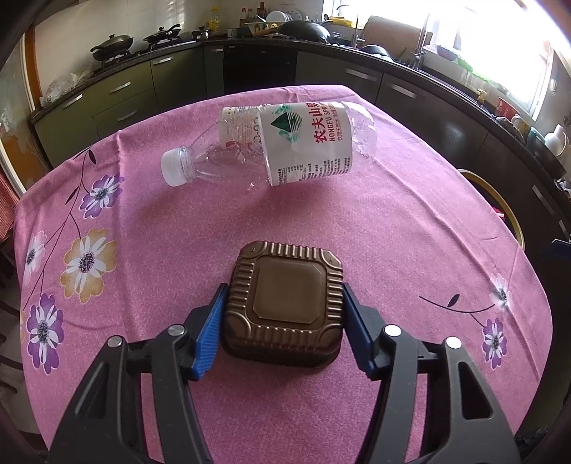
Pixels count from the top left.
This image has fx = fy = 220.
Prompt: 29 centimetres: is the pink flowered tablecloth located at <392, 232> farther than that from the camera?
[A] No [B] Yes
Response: A

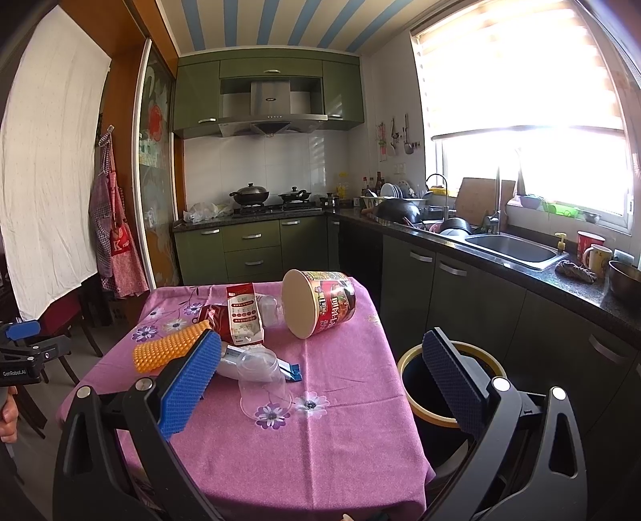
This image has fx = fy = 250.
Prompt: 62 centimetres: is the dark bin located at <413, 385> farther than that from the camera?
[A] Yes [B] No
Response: B

